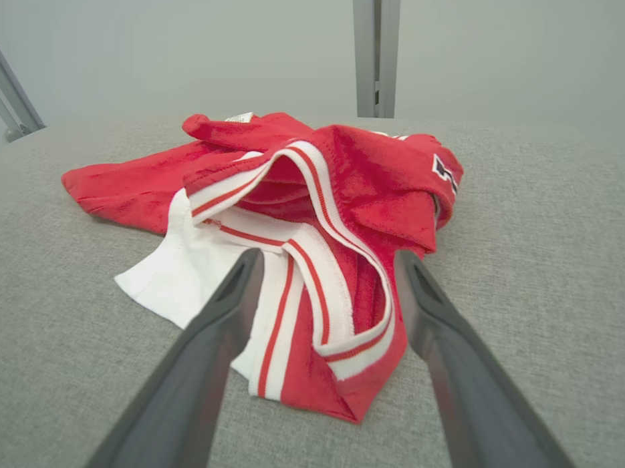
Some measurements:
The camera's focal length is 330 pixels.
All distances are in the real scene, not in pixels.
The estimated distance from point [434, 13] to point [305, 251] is 564 millimeters.
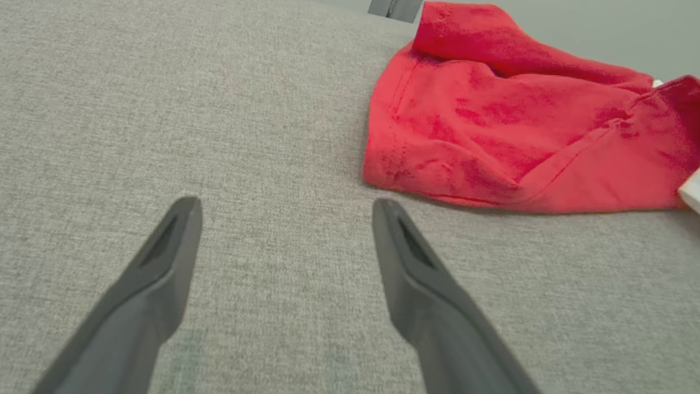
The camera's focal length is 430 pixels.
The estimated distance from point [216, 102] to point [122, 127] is 50 millimeters.
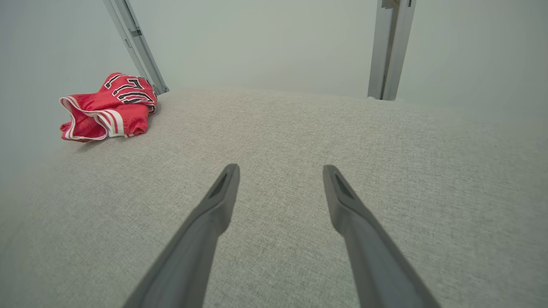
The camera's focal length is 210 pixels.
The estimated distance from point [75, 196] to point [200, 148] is 170 millimeters.
